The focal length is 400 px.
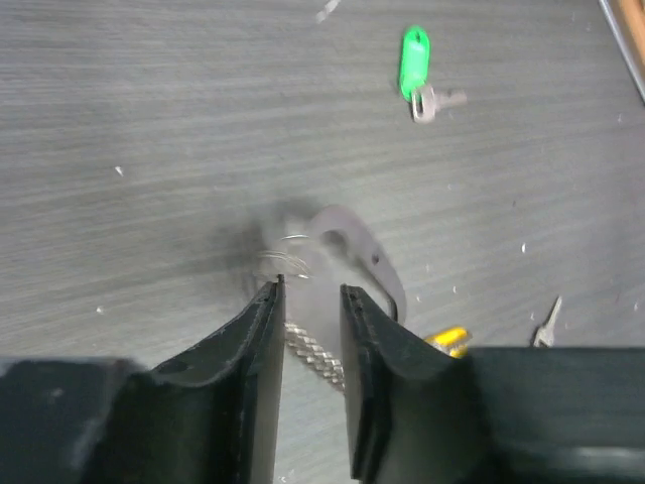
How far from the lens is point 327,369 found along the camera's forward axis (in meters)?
0.258

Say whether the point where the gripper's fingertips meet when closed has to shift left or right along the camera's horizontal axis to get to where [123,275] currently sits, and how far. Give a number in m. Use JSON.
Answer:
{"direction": "left", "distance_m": 0.102}

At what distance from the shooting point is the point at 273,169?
23.7 cm

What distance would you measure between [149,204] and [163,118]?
0.152 feet

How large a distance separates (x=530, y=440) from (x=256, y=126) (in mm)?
224

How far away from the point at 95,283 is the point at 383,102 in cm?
20.5

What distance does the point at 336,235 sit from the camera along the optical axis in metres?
0.256

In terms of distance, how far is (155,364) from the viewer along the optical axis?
8.51 inches

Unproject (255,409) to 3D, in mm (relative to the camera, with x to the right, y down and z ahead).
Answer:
(-13, 31, 75)

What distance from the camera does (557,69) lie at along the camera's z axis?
1.091 feet

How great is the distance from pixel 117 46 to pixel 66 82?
0.031m

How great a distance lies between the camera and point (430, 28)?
0.276 meters

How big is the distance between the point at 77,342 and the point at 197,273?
68 mm

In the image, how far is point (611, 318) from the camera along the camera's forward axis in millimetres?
388

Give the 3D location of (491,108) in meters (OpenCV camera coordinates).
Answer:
(0.130, -0.105, 0.304)

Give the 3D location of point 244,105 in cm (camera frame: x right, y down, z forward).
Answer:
(-4.5, -8.0, 22.7)

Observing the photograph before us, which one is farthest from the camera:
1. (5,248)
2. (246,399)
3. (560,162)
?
(560,162)

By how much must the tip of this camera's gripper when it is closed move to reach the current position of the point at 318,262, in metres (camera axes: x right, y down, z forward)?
(0.001, -0.006, 0.103)

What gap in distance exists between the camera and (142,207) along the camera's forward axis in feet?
0.684

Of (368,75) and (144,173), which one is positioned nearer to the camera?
(144,173)

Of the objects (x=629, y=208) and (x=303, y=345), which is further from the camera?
(x=629, y=208)

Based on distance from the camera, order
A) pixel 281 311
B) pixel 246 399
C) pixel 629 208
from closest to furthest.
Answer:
pixel 246 399 → pixel 281 311 → pixel 629 208

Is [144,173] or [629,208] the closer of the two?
[144,173]

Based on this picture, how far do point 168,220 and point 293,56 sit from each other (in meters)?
0.122

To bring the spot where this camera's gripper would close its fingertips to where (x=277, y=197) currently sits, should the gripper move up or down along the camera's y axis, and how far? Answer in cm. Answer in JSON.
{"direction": "up", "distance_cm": 4.6}

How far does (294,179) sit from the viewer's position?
0.796ft

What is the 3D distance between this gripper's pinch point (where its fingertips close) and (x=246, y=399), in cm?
8.5
